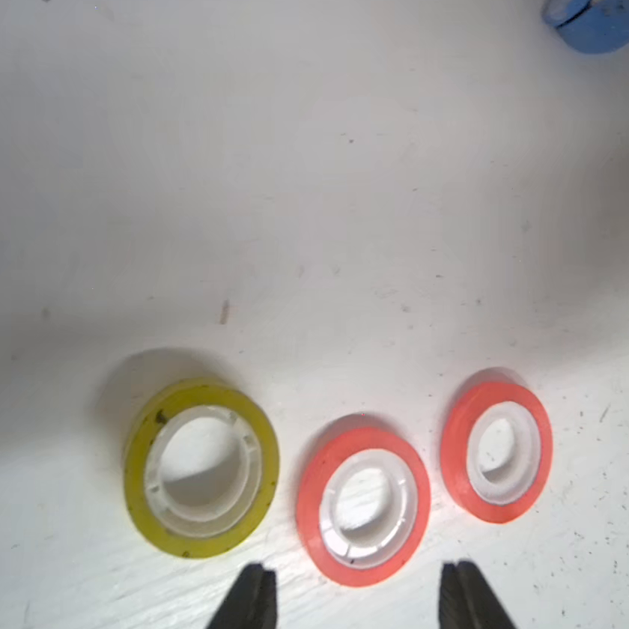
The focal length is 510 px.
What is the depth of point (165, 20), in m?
0.165
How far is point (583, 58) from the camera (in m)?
0.247
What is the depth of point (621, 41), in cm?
23.4
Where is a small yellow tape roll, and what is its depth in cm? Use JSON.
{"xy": [188, 529], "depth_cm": 15.1}
